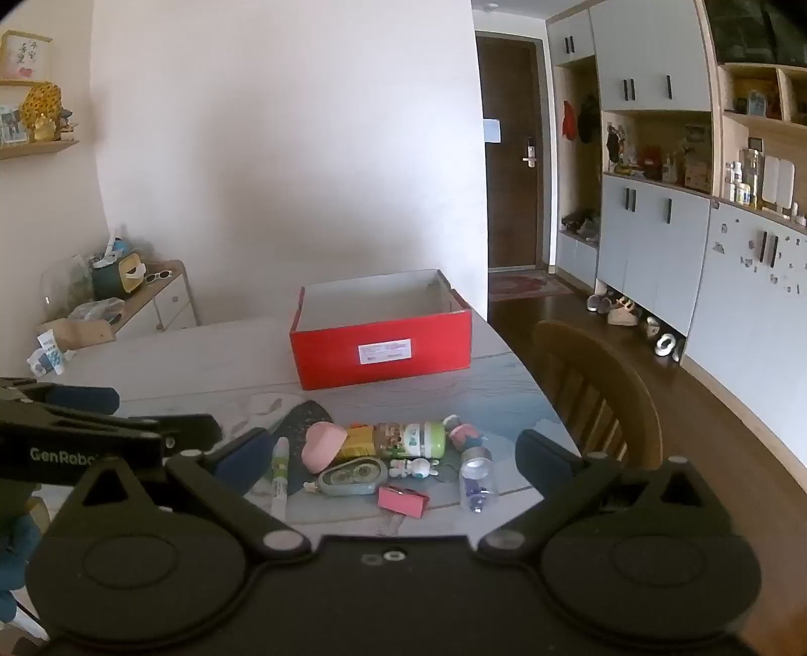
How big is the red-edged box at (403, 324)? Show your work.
Real size ≈ 27.2 cm
Opposite edges: (290, 340), (471, 315)
Size in the image = √((471 − 290)² + (340 − 315)²) = 183 px
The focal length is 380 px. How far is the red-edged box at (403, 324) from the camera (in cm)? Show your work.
Depth = focal length × real size ÷ size in the image = 380 × 27.2 ÷ 183 = 56.5 cm
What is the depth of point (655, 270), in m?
1.80
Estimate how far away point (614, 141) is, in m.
1.97
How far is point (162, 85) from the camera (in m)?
0.99
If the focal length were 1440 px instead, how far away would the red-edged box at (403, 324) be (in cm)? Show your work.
Depth = focal length × real size ÷ size in the image = 1440 × 27.2 ÷ 183 = 214.0 cm
